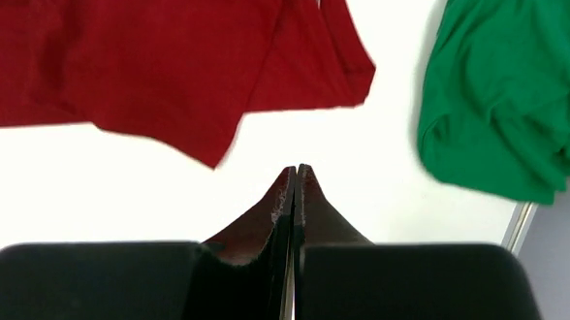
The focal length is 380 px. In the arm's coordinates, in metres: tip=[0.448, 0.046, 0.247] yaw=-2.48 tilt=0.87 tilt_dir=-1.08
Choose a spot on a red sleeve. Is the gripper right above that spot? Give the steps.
Red sleeve: at (145, 5)
Where the gripper would land: (264, 141)
Error right in the image ≈ -0.101 m
Error up in the image ≈ 0.122 m
Image right, in the arm's axes = (cos(yaw), sin(yaw)) = (cos(-2.48), sin(-2.48)) = (-0.789, -0.614)
Image up, in the arm's axes = (-sin(yaw), cos(yaw)) = (0.614, -0.789)
Move = error right × image right + error up × image up = -0.101 × (-0.789, -0.614) + 0.122 × (0.614, -0.789) = (0.155, -0.034) m
Goal = tip + move = (0.448, 0.046) + (0.155, -0.034) = (0.603, 0.012) m
Length of the move = √(0.155² + (-0.034)²) = 0.159 m
Lined up (within 0.02 m)? 0.159 ≥ 0.02, so no
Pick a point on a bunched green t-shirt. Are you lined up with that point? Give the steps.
Bunched green t-shirt: at (514, 64)
Where the gripper would land: (264, 141)
Error right in the image ≈ 0.224 m
Error up in the image ≈ 0.068 m
Image right, in the arm's axes = (cos(yaw), sin(yaw)) = (cos(-2.48), sin(-2.48)) = (-0.789, -0.614)
Image up, in the arm's axes = (-sin(yaw), cos(yaw)) = (0.614, -0.789)
Move = error right × image right + error up × image up = 0.224 × (-0.789, -0.614) + 0.068 × (0.614, -0.789) = (-0.135, -0.191) m
Goal = tip + move = (0.448, 0.046) + (-0.135, -0.191) = (0.313, -0.145) m
Length of the move = √((-0.135)² + (-0.191)²) = 0.234 m
Lined up (within 0.02 m)? 0.234 ≥ 0.02, so no
